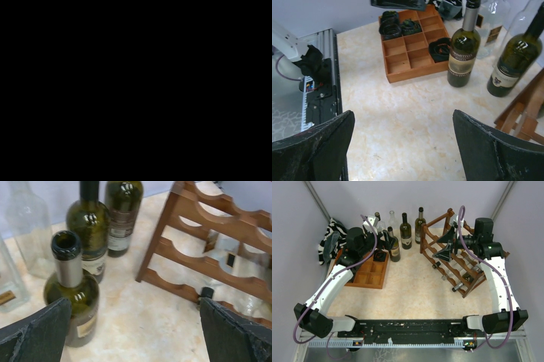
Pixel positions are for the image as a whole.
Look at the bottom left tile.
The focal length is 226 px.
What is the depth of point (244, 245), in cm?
61.1
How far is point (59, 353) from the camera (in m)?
0.128
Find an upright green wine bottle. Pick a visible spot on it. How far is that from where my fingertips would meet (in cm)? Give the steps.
Where the fingertips would meet: at (134, 304), depth ≈ 14.9 cm
Upright green wine bottle: at (72, 290), depth ≈ 26.9 cm
Forward = object depth - fingertip depth = 26.9 - 14.9 = 12.0 cm
Right of the fingertips ≈ -7.5 cm
Down from the fingertips ≈ 0.0 cm
Straight-line distance = √(forward² + right² + down²) = √(12.0² + (-7.5)² + 0.0²) = 14.2 cm
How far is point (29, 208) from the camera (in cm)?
34.6
